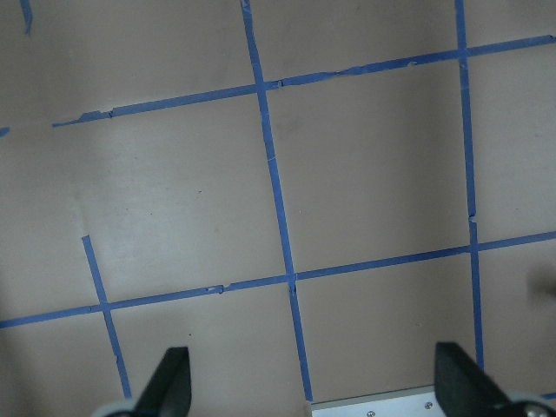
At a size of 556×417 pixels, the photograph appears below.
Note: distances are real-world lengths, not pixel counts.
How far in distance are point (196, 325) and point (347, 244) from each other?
226 millimetres

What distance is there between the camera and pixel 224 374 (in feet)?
1.814

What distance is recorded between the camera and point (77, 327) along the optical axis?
21.03 inches

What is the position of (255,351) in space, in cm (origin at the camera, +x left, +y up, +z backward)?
(3.2, -19.3, -54.6)

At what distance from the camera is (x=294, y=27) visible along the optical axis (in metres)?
0.458

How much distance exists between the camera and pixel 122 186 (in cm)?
49.4

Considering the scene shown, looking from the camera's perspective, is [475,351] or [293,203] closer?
[293,203]

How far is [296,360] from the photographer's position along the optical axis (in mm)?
550

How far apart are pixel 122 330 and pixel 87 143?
0.246 m

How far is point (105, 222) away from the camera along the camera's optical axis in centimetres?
50.3

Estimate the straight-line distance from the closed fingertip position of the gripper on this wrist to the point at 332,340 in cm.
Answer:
40.7

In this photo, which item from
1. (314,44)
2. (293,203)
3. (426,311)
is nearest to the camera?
(314,44)

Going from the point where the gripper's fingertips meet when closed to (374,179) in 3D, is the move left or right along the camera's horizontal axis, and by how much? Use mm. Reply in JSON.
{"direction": "right", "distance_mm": 105}

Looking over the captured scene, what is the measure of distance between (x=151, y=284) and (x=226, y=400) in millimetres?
197

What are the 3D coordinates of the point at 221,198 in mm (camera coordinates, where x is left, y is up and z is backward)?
(71, 12, -499)

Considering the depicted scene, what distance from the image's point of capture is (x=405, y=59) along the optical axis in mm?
467

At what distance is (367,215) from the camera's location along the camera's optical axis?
50.7 centimetres

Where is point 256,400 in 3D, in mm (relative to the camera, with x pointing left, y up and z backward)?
(32, -267, -563)

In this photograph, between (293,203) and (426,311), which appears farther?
(426,311)

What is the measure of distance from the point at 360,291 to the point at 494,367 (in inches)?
8.85

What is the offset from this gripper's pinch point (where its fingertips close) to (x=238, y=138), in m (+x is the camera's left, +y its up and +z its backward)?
(0.061, 0.141, -0.323)

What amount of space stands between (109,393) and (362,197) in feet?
1.430

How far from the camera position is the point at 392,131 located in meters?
0.485

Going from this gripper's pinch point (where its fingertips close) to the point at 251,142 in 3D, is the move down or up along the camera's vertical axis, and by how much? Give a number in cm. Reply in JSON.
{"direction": "up", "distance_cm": 13.6}

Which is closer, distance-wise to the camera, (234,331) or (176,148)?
(176,148)

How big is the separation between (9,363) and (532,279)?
70.8 centimetres

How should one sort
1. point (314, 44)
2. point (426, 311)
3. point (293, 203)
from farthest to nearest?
point (426, 311), point (293, 203), point (314, 44)
